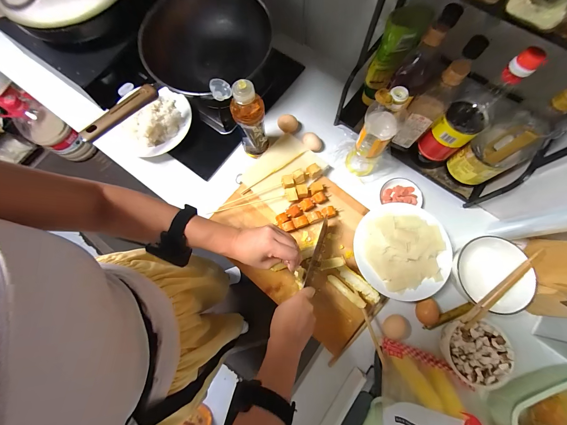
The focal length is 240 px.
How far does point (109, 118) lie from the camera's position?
489 millimetres

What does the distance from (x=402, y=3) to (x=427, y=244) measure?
1.589ft

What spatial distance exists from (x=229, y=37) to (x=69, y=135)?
1.181 meters

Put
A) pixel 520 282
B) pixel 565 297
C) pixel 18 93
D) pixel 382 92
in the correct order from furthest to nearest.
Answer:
pixel 18 93 → pixel 520 282 → pixel 565 297 → pixel 382 92

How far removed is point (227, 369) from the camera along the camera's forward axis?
1.213 m

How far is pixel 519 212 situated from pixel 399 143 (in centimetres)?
28.3

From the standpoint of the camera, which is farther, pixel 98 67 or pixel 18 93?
pixel 18 93

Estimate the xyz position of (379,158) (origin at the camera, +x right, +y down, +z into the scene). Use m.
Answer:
(0.244, -0.137, 0.617)

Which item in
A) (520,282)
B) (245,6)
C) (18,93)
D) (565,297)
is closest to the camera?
(565,297)

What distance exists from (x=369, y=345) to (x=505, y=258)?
1.118 feet

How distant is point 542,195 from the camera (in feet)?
1.512

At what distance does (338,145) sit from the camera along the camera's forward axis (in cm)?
64.5

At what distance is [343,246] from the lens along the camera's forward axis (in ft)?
1.866

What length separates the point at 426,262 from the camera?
520 mm

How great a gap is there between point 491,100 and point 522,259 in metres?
0.323

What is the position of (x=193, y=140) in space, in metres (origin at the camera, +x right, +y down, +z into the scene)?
(-0.243, -0.194, 0.657)

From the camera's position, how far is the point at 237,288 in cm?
126.3

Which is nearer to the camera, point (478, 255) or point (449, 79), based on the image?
point (449, 79)

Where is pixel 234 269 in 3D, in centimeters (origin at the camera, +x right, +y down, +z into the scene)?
(-24.8, 29.0, 124.1)

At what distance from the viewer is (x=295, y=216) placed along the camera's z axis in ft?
1.861

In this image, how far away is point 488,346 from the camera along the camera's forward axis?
0.454m

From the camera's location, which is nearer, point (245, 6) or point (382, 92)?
point (382, 92)

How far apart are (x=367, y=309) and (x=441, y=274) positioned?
0.564 feet
